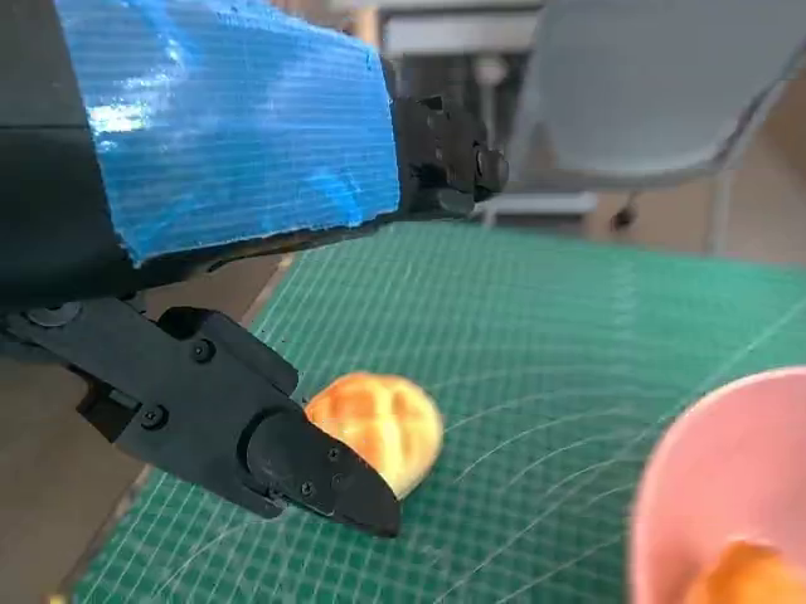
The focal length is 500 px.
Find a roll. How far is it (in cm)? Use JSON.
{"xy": [377, 430], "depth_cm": 25.1}
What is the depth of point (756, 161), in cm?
171.2
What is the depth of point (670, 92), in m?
0.63
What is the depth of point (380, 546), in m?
0.25
